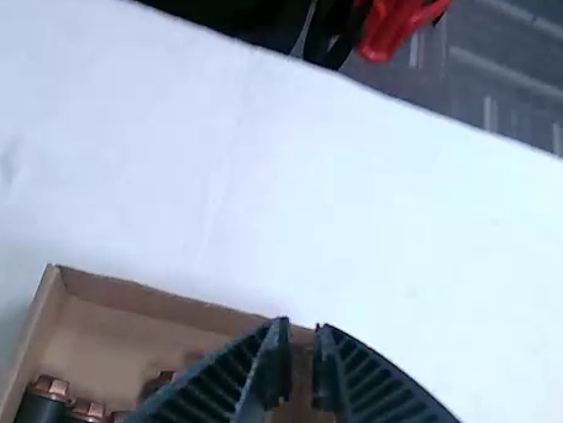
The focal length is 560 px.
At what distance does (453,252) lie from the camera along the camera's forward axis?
0.403m

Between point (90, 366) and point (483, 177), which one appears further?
point (483, 177)

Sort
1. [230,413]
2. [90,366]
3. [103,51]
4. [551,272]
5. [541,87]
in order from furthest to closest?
[541,87] → [551,272] → [103,51] → [90,366] → [230,413]

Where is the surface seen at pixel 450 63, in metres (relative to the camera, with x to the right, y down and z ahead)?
(0.474, -0.415, 1.565)

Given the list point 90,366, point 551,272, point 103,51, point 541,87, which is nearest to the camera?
point 90,366

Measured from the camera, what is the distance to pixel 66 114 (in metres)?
0.333

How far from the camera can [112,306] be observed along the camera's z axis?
300 millimetres

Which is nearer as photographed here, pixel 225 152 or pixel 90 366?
pixel 90 366

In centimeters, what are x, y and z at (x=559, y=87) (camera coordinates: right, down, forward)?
(85.8, -38.3, 168.9)

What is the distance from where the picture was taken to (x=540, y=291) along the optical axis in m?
0.420

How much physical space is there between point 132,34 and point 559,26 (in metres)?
1.802

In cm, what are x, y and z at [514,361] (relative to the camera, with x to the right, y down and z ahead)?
(17.1, 11.0, 39.3)

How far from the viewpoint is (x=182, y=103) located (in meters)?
0.358

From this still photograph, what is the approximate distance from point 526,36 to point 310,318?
5.506 ft

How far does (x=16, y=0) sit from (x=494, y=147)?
0.347m

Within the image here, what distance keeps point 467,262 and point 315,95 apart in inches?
6.51

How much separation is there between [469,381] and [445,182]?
0.147 meters

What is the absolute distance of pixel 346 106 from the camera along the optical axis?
402mm

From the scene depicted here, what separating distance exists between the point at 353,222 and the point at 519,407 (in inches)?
7.10

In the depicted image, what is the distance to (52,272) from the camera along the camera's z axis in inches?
10.44

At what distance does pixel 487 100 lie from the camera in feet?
5.129

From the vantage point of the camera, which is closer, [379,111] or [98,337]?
[98,337]

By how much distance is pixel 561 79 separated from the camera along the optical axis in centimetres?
170.2
